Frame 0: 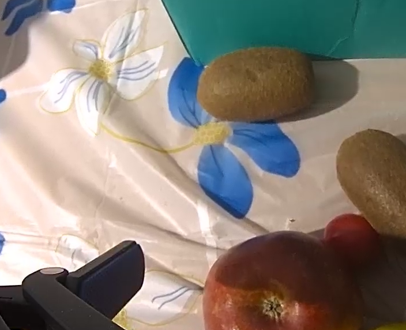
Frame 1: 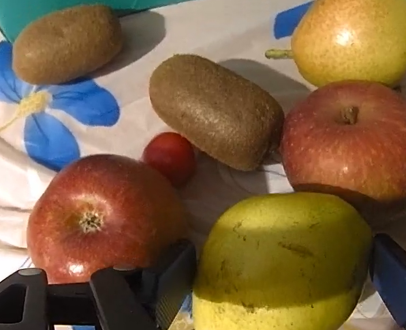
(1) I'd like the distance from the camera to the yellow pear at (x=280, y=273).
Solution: About 12.1 cm from the camera.
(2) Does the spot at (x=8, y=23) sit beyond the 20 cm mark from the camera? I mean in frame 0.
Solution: yes
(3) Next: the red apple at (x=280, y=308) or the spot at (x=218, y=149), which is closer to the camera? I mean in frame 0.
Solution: The closer one is the red apple at (x=280, y=308).
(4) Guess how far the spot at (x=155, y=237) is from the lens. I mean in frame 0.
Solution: The spot at (x=155, y=237) sits about 23.5 cm away.
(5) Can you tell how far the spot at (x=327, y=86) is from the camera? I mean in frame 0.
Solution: About 24.4 cm.
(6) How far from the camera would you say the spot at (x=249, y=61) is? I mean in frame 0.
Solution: Maybe 22.4 cm.
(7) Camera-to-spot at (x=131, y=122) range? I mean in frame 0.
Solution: About 27.3 cm from the camera.
